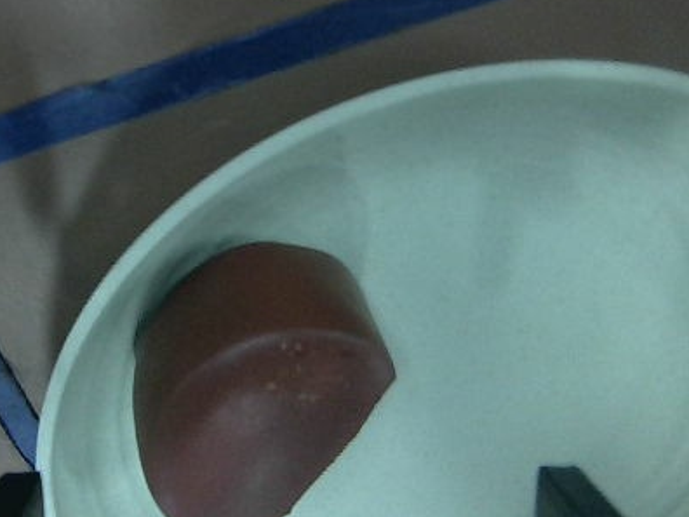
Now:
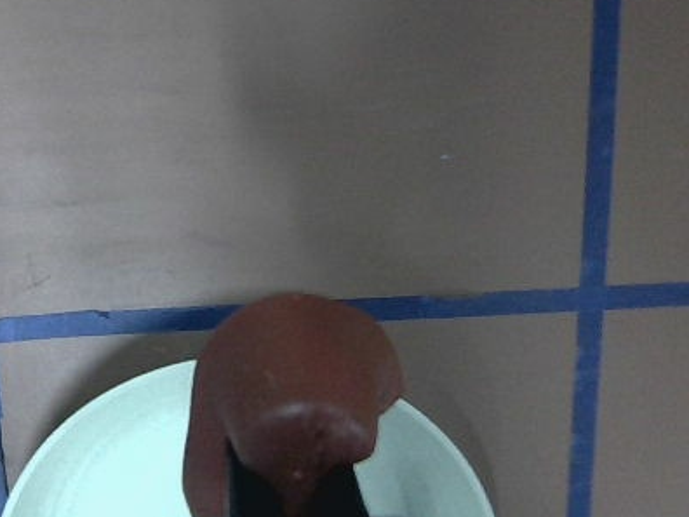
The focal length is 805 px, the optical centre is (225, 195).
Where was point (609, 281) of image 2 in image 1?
out of view
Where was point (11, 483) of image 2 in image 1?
[37, 401]
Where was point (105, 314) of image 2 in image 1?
[102, 84]
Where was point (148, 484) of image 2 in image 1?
hidden
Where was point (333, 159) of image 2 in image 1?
out of view
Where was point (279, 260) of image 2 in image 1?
out of view
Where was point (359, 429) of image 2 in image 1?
moved
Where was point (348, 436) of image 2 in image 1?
moved
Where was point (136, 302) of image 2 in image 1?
[153, 44]
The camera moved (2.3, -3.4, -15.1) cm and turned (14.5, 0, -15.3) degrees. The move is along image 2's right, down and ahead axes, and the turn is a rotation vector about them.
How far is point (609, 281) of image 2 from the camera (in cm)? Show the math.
In image 1: out of view, so can't triangulate
Estimated depth ~ 31.0 cm
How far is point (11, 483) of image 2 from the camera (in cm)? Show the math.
In image 1: (37, 401)
Lens distortion: small
Without the rotation = (37, 401) rotated by (-14.5, 0, 15.3) degrees = (-62, 570)
Parallax in y = 570 - 483 = 87 px
Pixels from centre = 570 - 195 = 375 px
Depth = (focal length * move down - pixels from centre * move ahead) / parallax = (805 * (-3.4) - 375 * (-15.1)) / 87 = (-2737 - (-5662.5)) / 87 = 2925.5 / 87 = 33.6 cm
